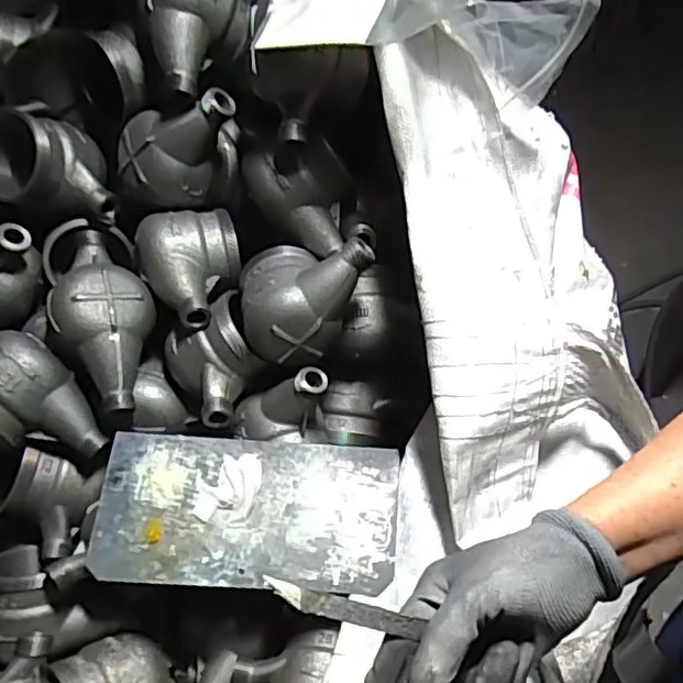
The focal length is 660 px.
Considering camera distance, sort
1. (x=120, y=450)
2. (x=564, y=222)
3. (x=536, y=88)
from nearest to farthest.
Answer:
1. (x=536, y=88)
2. (x=120, y=450)
3. (x=564, y=222)

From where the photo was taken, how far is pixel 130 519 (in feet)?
1.781

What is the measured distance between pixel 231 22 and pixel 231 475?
36.7 cm

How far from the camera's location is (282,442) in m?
0.571

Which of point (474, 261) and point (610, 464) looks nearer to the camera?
point (474, 261)

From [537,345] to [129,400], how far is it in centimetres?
33.6

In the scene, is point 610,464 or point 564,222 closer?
point 610,464

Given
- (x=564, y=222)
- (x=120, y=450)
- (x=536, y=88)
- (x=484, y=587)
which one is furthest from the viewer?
(x=564, y=222)

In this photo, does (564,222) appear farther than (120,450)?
Yes

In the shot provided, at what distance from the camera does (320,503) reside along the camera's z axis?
546 millimetres

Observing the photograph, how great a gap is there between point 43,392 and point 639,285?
1518 millimetres

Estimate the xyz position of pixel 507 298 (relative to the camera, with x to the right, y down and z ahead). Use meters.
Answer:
(0.128, -0.033, 0.495)

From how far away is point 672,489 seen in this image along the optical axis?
353 millimetres

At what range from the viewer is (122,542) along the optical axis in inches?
20.99

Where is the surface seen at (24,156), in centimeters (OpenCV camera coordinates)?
(-27.3, -16.0, 61.7)

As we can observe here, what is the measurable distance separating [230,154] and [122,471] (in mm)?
294

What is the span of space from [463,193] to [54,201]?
35.9 cm

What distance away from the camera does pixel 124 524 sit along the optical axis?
1.773 ft

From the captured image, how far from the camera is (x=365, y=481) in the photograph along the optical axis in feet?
1.818

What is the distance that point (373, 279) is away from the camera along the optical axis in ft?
1.987

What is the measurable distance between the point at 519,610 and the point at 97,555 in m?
0.346

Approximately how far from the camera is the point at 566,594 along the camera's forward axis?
0.339 metres

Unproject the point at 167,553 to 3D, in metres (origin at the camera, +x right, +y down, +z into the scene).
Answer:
(-0.135, 0.167, 0.528)
